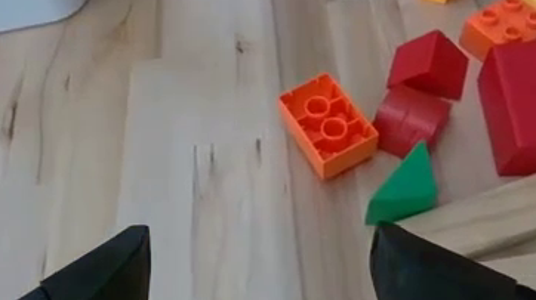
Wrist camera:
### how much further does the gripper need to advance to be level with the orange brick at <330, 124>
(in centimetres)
14.3 centimetres.

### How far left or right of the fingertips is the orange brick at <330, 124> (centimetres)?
Right: 4.9 centimetres.

